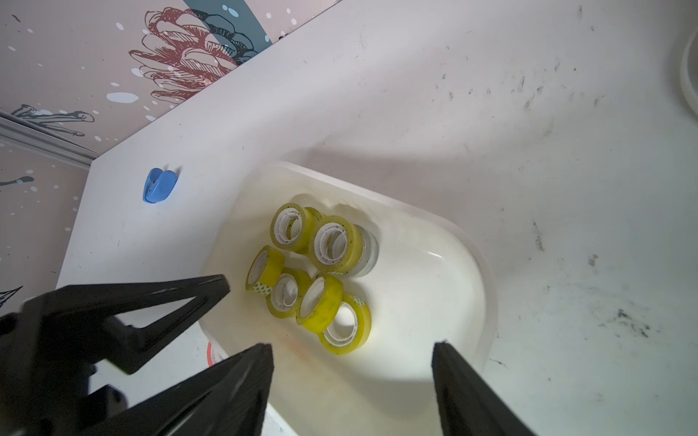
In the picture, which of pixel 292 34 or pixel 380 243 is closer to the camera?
pixel 380 243

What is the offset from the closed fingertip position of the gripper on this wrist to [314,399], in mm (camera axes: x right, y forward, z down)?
(-29, 103, 88)

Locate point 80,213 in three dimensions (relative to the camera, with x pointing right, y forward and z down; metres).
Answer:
(-0.654, 0.592, -0.005)

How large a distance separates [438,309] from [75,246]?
0.783m

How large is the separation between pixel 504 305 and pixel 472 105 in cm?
17.1

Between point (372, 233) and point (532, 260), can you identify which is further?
point (372, 233)

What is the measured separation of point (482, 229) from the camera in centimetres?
20.6

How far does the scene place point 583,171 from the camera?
0.611 feet

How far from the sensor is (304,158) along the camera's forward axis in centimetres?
31.7

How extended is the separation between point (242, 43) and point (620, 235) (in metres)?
0.574

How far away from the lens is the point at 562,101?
0.205 m

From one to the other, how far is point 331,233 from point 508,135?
179mm

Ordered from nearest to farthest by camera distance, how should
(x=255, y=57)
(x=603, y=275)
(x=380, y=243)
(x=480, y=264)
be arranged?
(x=480, y=264)
(x=603, y=275)
(x=380, y=243)
(x=255, y=57)

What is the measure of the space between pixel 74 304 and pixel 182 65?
1.701 ft

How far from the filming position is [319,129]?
0.317 metres

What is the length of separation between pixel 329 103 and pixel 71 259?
0.679m

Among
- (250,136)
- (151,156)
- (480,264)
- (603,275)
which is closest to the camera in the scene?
(480,264)

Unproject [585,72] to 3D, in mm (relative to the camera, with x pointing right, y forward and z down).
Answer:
(196, 203, -111)

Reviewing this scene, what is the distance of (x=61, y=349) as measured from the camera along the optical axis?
120 mm

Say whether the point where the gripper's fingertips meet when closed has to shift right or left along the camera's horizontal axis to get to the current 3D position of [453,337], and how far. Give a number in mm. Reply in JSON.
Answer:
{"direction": "right", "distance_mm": 82}

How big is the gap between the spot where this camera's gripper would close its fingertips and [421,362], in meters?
0.134

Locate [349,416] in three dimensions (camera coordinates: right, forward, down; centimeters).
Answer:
(0.0, 19.5, 14.9)

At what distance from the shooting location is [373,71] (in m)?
0.303

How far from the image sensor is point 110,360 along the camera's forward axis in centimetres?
14.6

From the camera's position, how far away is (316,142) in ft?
1.029

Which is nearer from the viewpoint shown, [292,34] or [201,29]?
[292,34]

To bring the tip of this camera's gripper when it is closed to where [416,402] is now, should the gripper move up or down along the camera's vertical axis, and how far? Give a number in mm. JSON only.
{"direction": "down", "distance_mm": 88}
